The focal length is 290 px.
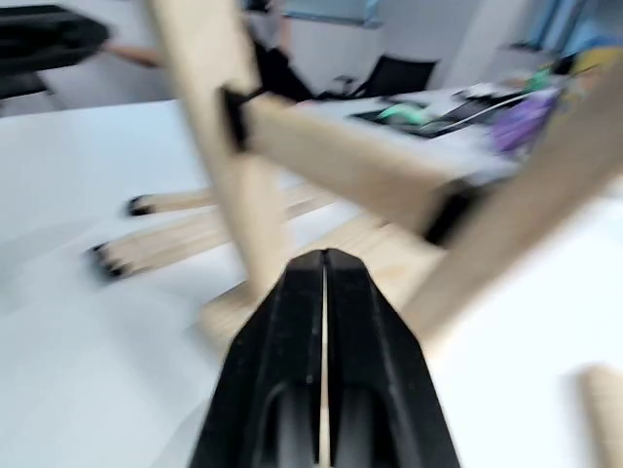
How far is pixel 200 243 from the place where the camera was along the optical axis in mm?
262

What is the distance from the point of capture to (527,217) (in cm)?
8.1

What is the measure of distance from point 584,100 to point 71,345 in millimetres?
261

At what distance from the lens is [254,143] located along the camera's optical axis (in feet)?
0.409

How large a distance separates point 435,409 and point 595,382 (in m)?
0.210

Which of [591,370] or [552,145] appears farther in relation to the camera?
[591,370]

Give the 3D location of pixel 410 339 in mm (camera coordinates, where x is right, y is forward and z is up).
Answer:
(21, 64, -20)

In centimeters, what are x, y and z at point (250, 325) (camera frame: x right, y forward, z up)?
(-1.5, 6.7, -1.7)

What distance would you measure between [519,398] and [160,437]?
0.211 m

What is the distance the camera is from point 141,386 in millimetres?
169

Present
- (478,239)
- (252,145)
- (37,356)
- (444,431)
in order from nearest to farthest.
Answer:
(444,431)
(478,239)
(252,145)
(37,356)

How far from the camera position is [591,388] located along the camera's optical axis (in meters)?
0.184

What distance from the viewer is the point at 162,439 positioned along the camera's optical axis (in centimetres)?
14.9

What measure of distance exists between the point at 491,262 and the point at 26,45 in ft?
0.731

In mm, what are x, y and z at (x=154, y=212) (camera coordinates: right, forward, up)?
(-171, 314, 39)

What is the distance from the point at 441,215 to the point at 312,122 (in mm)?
56

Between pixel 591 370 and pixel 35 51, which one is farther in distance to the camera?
pixel 591 370

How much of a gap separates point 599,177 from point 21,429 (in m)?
0.251

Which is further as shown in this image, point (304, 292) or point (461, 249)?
point (461, 249)

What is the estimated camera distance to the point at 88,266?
242 millimetres

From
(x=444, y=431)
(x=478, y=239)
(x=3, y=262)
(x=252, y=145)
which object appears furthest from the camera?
(x=3, y=262)

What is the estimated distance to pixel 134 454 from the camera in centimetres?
14.3

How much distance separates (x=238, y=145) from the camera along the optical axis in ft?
0.430
